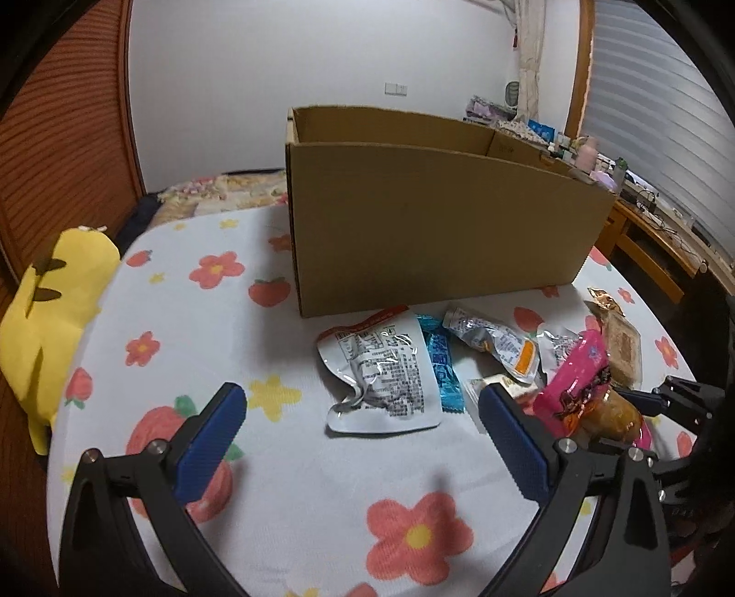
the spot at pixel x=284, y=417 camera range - 0.15 metres
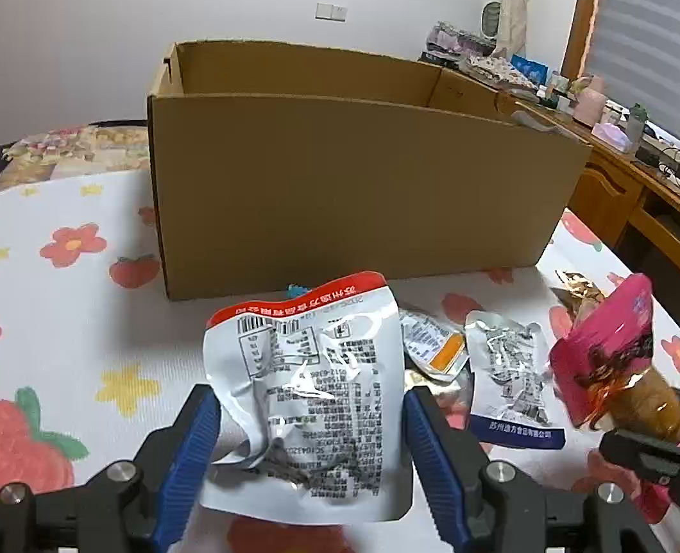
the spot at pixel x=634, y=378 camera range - 0.14 metres
